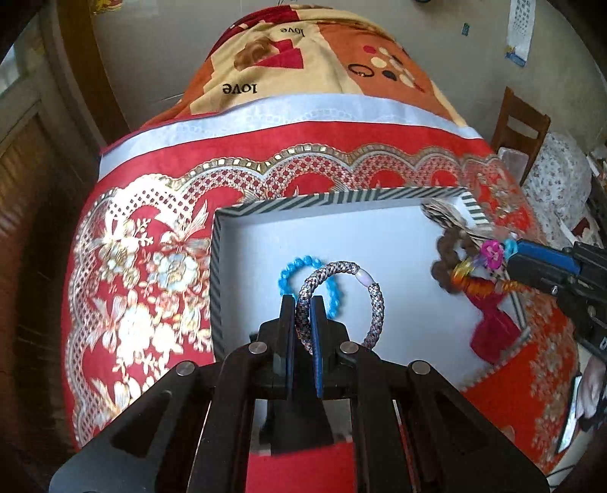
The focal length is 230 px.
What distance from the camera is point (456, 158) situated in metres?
0.31

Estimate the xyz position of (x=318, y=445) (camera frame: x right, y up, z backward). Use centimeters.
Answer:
(1.3, -13.8, -12.1)

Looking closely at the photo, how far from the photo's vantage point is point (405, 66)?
1.193 ft

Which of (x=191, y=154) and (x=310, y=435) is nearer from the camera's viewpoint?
(x=310, y=435)

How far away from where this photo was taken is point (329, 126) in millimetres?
280

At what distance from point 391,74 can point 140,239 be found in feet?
1.61

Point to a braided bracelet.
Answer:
[374, 299]

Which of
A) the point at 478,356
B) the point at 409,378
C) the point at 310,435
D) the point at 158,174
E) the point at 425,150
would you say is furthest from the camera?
the point at 425,150

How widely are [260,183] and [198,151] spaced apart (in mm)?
100

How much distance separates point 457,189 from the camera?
262mm

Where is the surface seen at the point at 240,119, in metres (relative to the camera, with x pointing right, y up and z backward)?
(-0.082, 0.176, -0.276)

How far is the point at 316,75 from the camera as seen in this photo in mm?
287

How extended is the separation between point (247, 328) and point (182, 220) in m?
0.15

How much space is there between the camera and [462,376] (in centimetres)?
17.7

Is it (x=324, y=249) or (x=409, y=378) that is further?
(x=324, y=249)

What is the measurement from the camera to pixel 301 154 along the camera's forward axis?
0.888ft

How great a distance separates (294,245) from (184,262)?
0.410ft

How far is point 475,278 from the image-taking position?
8.80 inches
